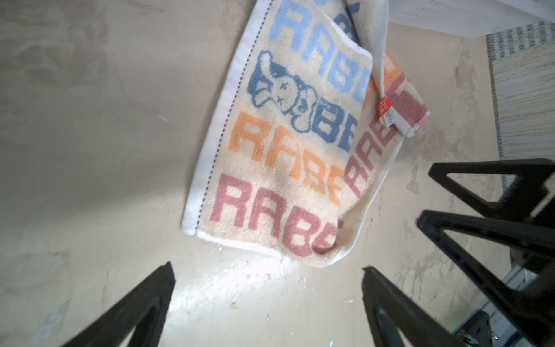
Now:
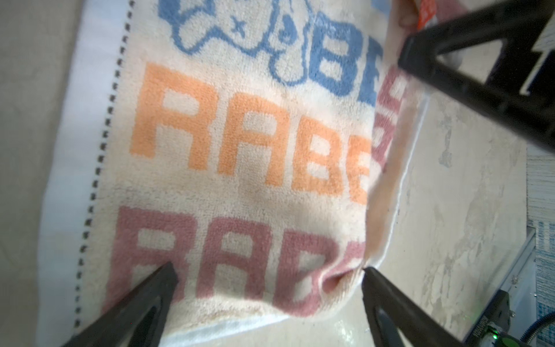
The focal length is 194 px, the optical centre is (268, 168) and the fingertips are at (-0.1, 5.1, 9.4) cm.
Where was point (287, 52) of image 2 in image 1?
[301, 116]
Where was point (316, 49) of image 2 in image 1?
[317, 116]
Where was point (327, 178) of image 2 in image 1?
[318, 185]
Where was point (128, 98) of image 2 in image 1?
[230, 125]
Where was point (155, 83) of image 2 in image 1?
[242, 120]
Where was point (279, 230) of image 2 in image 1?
[291, 204]
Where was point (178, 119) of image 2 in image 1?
[249, 135]
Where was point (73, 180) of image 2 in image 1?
[207, 158]
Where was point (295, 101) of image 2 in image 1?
[302, 141]
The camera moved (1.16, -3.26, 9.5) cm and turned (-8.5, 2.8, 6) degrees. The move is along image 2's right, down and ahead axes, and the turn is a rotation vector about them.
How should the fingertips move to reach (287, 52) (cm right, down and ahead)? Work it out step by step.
Same point in image 1: (301, 116)
Lens distortion: small, but non-square pixels can throw off triangulation
Depth ~ 10.9 cm
Right of the camera ~ 1.1 cm
Down from the camera ~ -6.1 cm
From the fingertips = (right, down, depth) - fingertips = (1.1, -6.1, 10.9) - (-0.1, 5.1, 9.4) = (1.2, -11.2, 1.5) cm
Between the fingers? no
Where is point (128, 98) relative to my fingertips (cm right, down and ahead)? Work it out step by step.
Same point in image 1: (230, 125)
Lens distortion: small
Corrected for the turn = (230, 125) rotated by (8.5, -2.8, -6) degrees = (212, 98)
Shift in x = 212 - 128 = 84 px
Pixels from centre = 212 - 268 = -56 px
Depth = (focal length * move right - pixels from centre * move ahead) / shift = (194 * 1.16 - (-56) * 9.5) / 84 = (225.04 - (-532)) / 84 = 757.04 / 84 = 9.0 cm
Right of the camera ~ -6.5 cm
Down from the camera ~ -3.0 cm
From the fingertips = (right, down, depth) - fingertips = (-6.5, -3.0, 9.0) - (-0.1, 5.1, 9.4) = (-6.4, -8.1, -0.4) cm
Between the fingers? no
